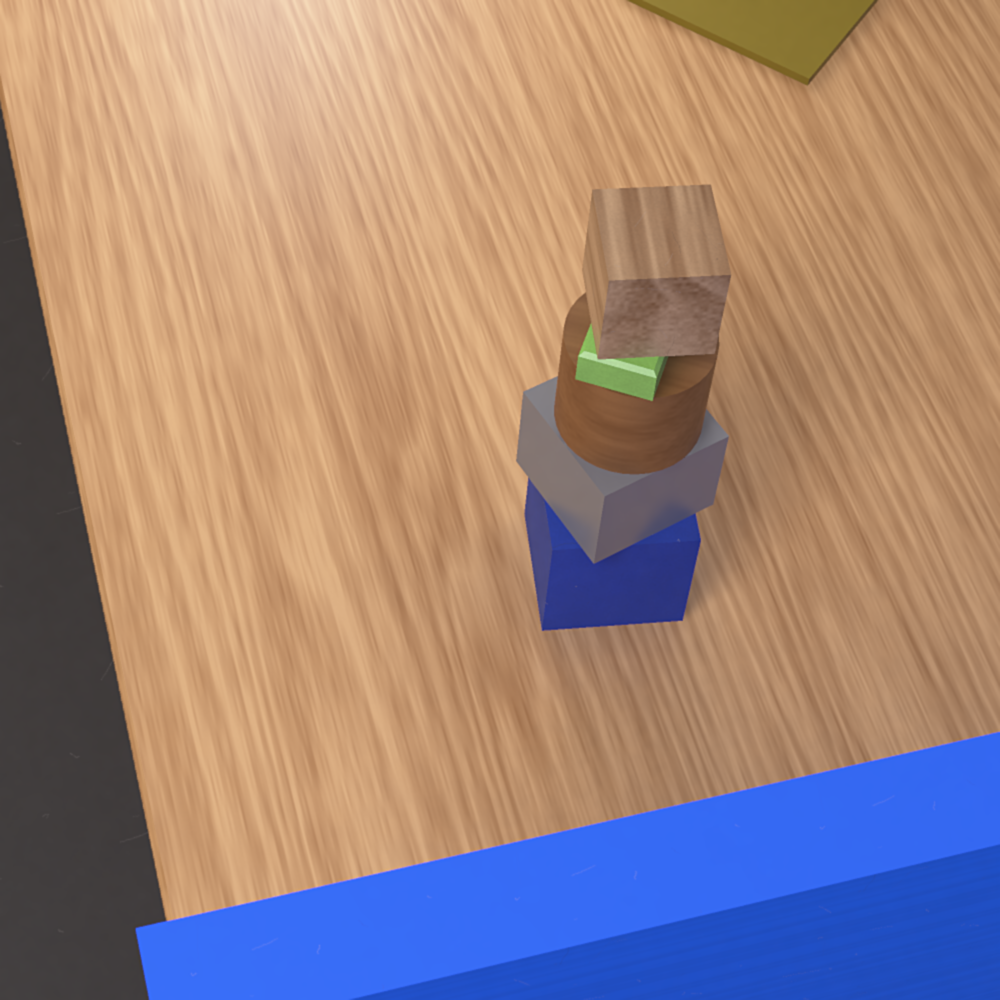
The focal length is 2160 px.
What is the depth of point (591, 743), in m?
0.758
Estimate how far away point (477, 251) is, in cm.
89.0
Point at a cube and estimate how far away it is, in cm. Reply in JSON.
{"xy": [655, 271], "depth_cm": 64.2}
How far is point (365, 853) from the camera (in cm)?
72.9
